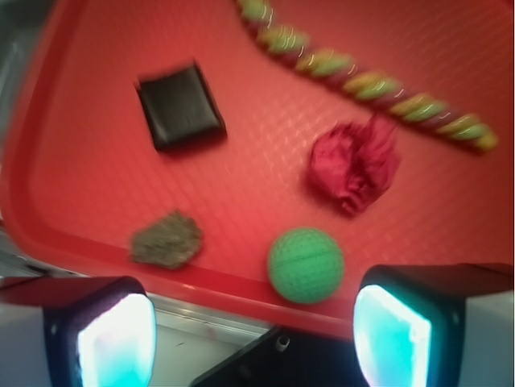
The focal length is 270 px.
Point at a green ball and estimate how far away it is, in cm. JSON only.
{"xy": [306, 264], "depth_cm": 14.0}
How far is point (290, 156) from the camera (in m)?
0.169
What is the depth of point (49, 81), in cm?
17.7
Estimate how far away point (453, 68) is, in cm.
16.8
